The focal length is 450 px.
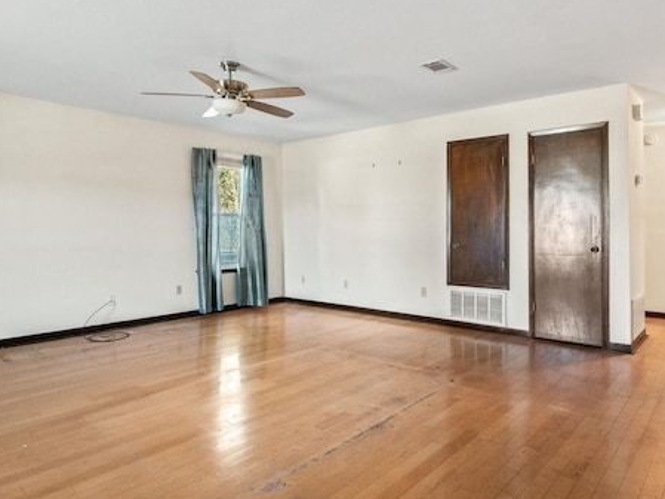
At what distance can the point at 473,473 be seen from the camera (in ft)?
7.46

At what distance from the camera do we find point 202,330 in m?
5.54

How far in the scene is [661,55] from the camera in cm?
352

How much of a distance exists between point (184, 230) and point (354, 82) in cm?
332

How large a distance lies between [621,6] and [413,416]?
2919 mm

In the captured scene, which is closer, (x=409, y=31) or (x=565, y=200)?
(x=409, y=31)

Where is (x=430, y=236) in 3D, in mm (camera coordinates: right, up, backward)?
(1270, 178, -5827)

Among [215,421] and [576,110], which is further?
[576,110]

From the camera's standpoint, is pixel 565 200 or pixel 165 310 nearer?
pixel 565 200

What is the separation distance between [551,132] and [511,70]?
3.81 feet

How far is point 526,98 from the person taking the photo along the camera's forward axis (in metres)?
4.81

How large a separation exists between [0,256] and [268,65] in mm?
3485

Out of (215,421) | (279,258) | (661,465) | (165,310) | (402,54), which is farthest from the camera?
(279,258)

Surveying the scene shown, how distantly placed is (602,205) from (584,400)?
2.18 meters

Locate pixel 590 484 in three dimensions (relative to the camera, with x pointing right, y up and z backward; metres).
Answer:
(1.22, -1.11, -2.15)

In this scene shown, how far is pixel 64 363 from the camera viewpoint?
430 centimetres

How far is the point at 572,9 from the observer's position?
2803mm

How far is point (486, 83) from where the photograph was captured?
14.1 feet

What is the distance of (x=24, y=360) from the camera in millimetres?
4394

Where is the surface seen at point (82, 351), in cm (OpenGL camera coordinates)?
(-252, -103, -471)

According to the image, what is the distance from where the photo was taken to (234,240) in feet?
22.6

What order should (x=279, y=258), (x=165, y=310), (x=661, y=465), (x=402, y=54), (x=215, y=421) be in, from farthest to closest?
(x=279, y=258) → (x=165, y=310) → (x=402, y=54) → (x=215, y=421) → (x=661, y=465)

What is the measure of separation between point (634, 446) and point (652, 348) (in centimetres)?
252
